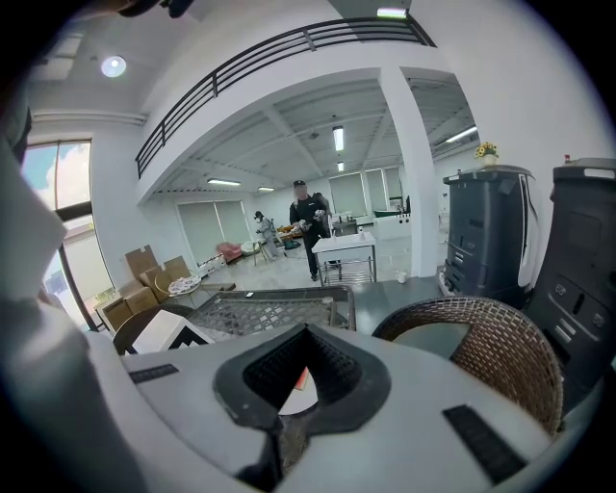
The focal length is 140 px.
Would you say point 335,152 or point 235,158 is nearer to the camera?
point 235,158

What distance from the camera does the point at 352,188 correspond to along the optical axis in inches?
201.85

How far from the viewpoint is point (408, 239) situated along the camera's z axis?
3462 mm

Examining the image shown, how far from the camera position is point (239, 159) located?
242.4cm

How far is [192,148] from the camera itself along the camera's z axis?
4.765 ft

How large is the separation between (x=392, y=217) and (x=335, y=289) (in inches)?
154.80

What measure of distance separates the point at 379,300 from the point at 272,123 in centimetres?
289.0

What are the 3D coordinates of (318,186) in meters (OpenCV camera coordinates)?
(0.314, -2.589, 5.370)

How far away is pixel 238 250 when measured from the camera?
497.5cm

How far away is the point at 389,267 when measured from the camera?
234.2 centimetres

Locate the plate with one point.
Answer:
(295, 393)

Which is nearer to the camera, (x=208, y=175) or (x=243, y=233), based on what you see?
(x=208, y=175)

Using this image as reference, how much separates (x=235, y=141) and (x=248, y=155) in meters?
0.692

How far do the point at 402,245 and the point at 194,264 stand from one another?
18.768 ft

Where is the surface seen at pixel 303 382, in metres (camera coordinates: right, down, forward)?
(-0.011, 0.229, 0.205)

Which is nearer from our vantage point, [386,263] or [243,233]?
[386,263]

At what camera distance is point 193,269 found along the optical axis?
11.799ft

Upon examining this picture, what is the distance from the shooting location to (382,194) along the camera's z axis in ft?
16.386
